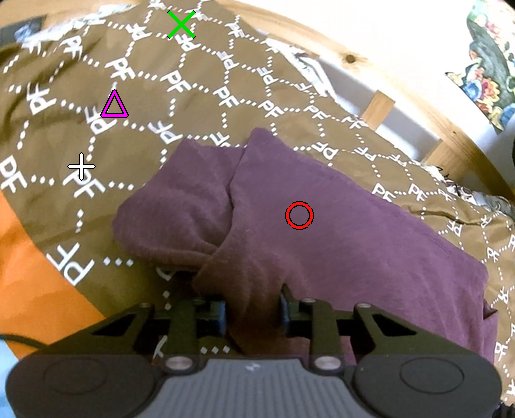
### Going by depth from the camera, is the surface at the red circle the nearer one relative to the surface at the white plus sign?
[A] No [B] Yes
A

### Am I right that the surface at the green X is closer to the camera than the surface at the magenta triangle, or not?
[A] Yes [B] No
B

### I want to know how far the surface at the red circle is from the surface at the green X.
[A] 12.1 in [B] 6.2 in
A

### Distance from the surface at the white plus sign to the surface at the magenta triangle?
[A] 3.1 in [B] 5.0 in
A

